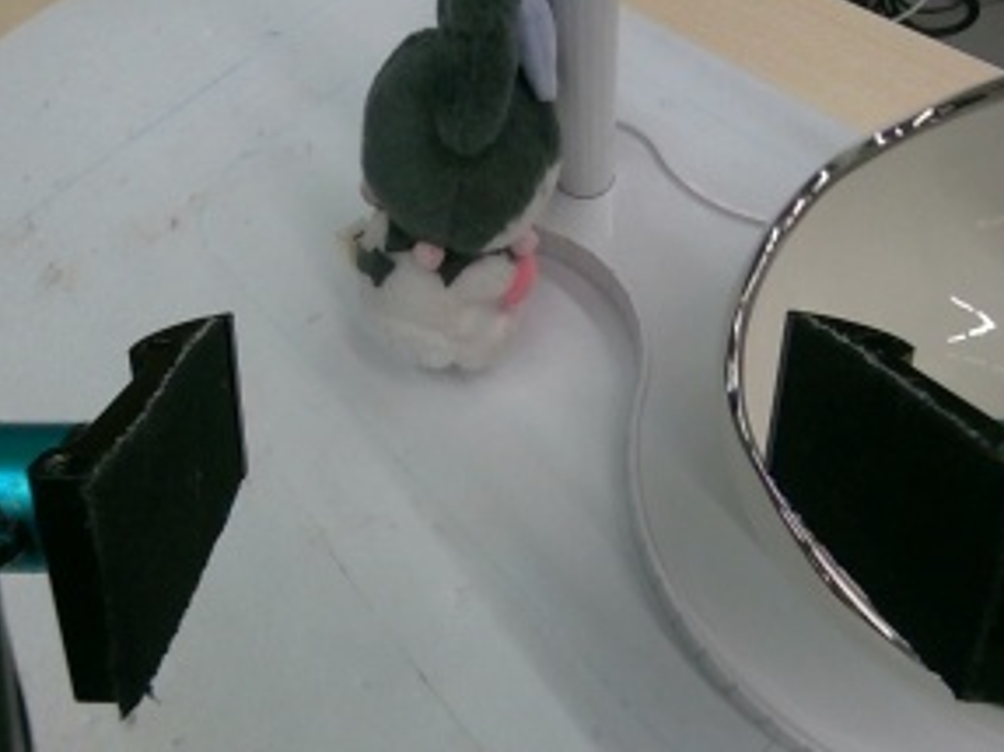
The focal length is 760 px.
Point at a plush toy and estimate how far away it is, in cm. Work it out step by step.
Position in the image: (460, 152)
Edge pixels: (367, 130), (558, 146)
Span in pixels = sqrt((558 - 367)^2 + (146 - 130)^2) = 192 px
Real span: about 5.0 cm
Distance = focal length * real span / span in pixels = 760 * 5.0 / 192 = 19.8 cm
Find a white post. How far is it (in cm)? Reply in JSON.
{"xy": [592, 85], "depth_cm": 23.3}
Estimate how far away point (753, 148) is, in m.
0.278
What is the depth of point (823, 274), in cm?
18.2
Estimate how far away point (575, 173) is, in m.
0.262
